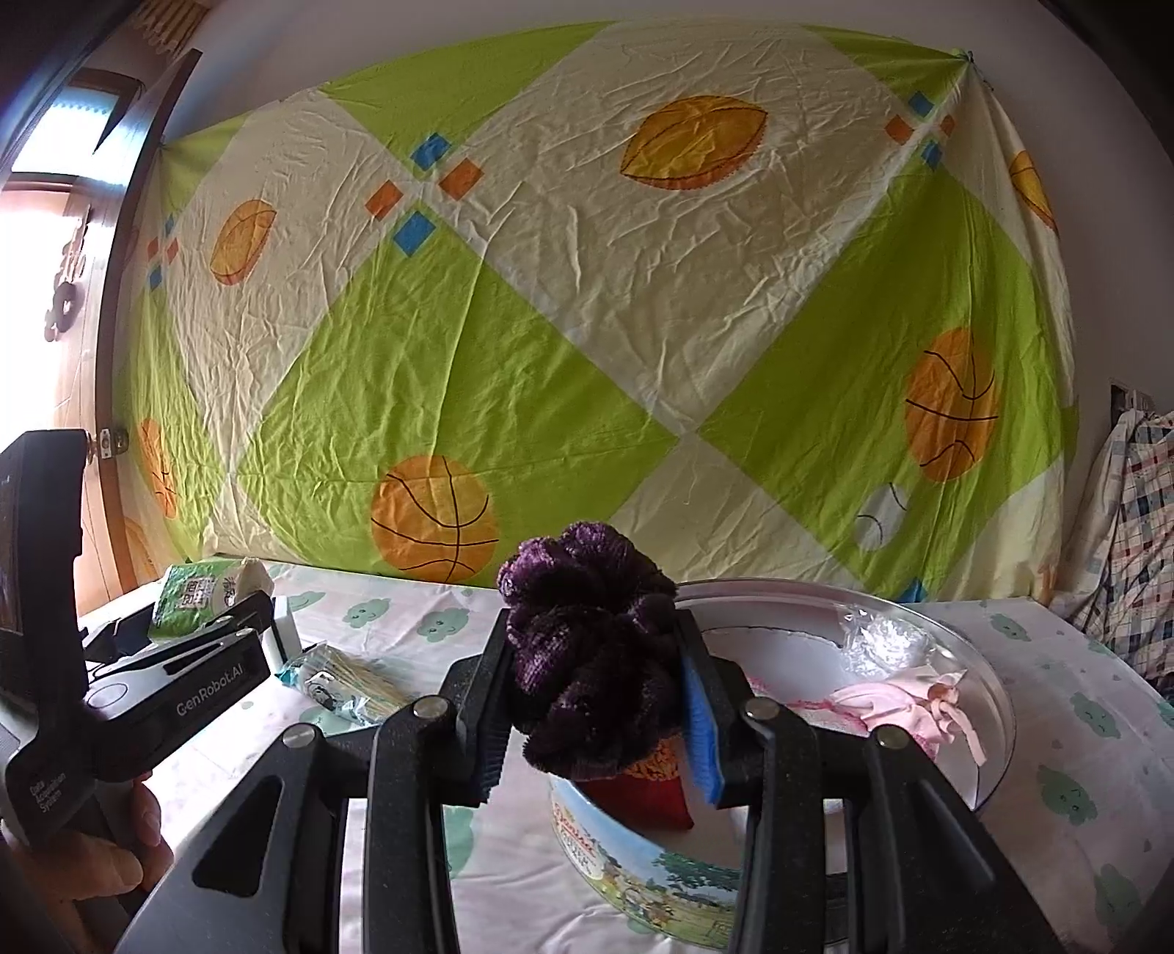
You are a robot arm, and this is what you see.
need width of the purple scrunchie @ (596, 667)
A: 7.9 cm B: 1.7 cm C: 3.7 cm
C
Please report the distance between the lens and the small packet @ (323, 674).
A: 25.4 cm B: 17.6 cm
A
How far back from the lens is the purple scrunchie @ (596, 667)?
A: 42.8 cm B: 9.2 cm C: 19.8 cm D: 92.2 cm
B
